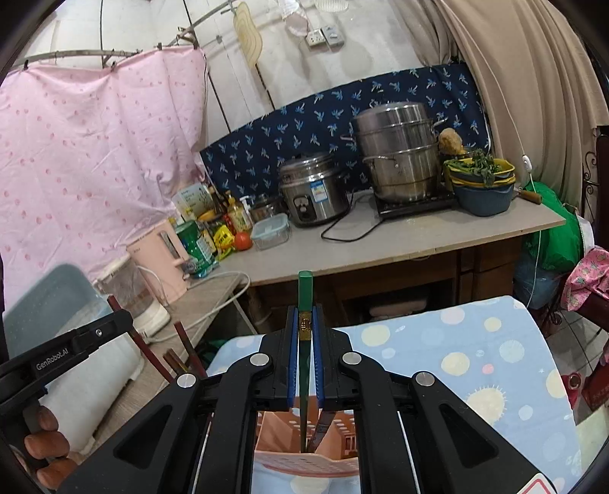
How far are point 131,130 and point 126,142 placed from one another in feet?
0.29

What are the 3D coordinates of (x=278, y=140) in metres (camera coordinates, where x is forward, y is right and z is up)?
(1.028, -0.134, 0.547)

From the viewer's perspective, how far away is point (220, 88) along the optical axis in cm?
101.0

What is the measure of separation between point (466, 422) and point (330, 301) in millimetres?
806

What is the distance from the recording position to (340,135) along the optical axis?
37.79 inches

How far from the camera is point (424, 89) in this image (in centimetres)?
75.5

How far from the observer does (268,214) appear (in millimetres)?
1068

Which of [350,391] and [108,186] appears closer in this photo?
[350,391]

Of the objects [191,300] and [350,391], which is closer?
[350,391]

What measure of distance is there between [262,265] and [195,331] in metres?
0.33

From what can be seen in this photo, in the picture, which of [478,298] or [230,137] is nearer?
[478,298]

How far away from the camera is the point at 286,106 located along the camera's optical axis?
92.7 centimetres

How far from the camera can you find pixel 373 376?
0.07 metres

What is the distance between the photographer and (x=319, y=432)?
11.4 cm

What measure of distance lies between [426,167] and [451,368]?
1.968 feet

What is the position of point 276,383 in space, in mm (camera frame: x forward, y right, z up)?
(68, -10, -42)

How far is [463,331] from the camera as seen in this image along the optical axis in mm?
326

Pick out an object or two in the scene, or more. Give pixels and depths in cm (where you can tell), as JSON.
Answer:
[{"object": "pink basket", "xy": [281, 456], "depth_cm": 15.0}, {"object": "green chopstick", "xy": [305, 292]}]
